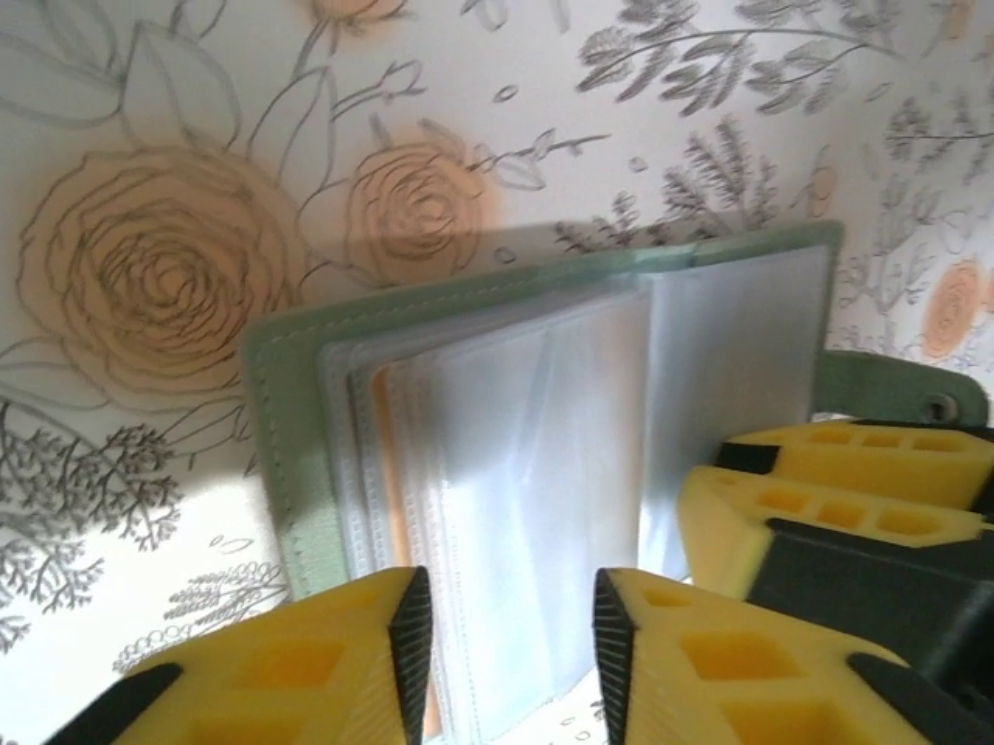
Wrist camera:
1. Tell me the distance between the camera and the card holder @ (292, 466).
1: 9 inches
2: 4 inches
2
2. What's the distance to the closing strap @ (909, 396) from the camera position?
1: 14 inches
2: 7 inches
2
3. Lateral offset direction of the card holder @ (292, 466) relative to the TCP: left or right?
1: right
2: left
2
